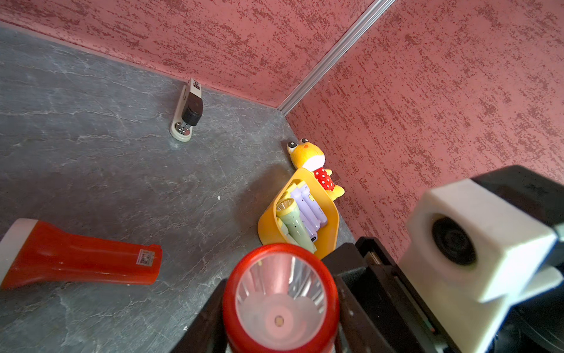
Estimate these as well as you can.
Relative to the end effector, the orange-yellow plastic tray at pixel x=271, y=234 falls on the left.
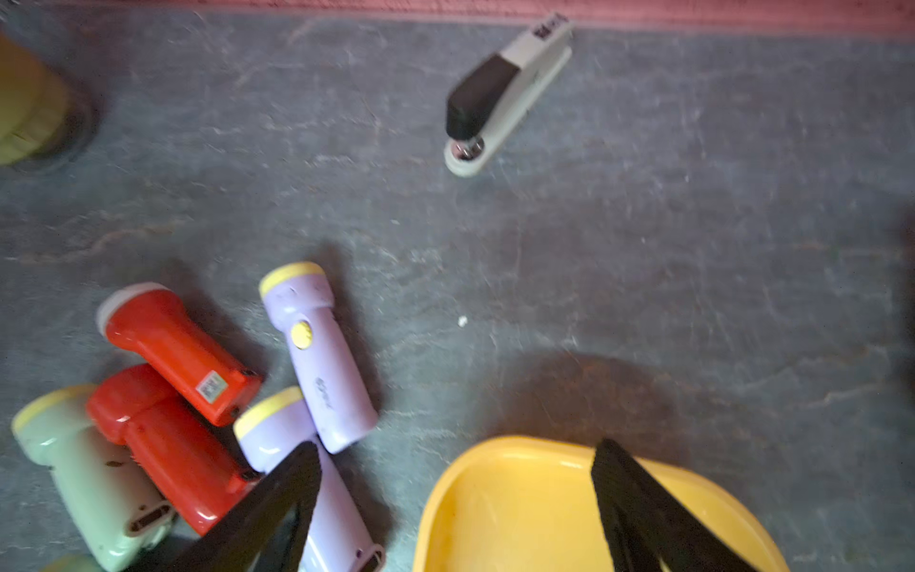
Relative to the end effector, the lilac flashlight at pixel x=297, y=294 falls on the left.
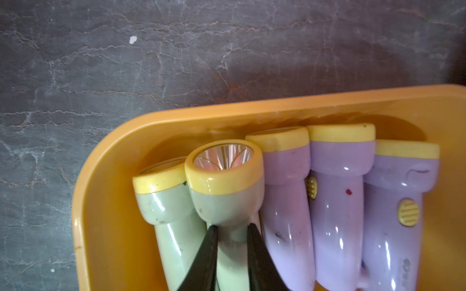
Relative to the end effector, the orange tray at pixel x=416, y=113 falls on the right.
